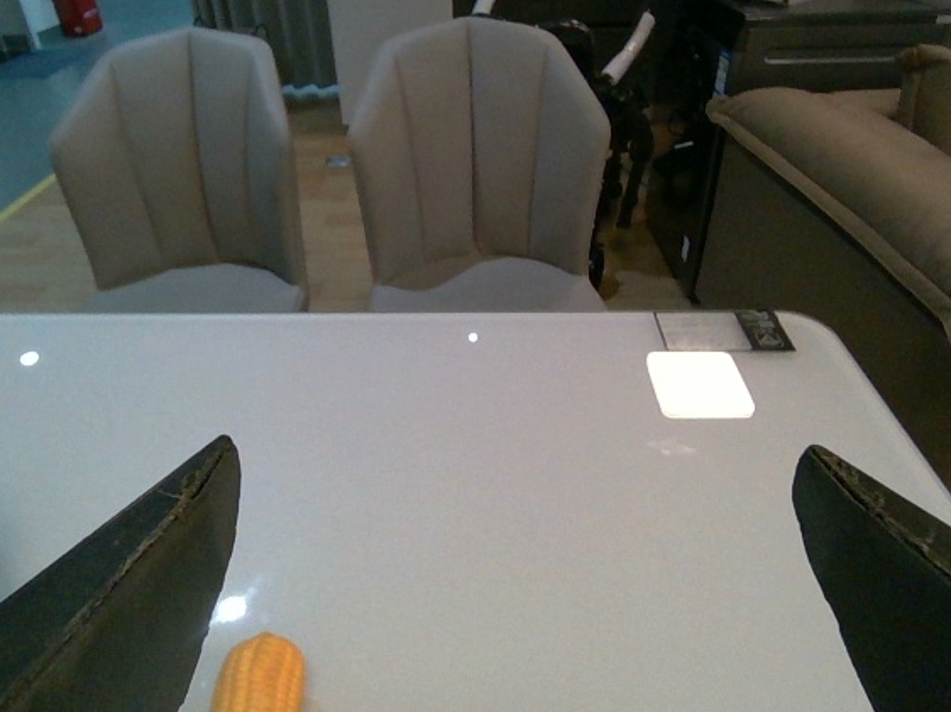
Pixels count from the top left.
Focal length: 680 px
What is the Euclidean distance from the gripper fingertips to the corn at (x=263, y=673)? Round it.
13 inches
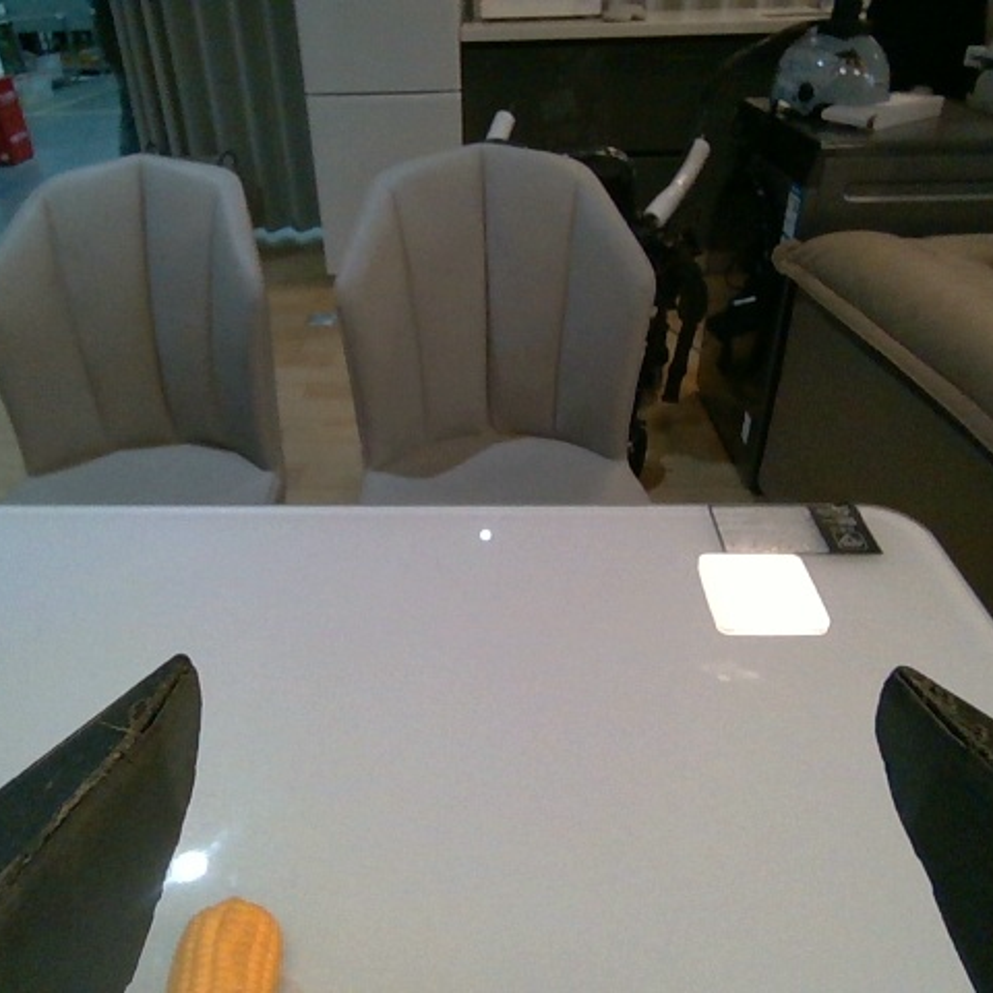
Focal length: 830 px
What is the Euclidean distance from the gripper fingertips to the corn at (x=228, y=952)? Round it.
13 inches
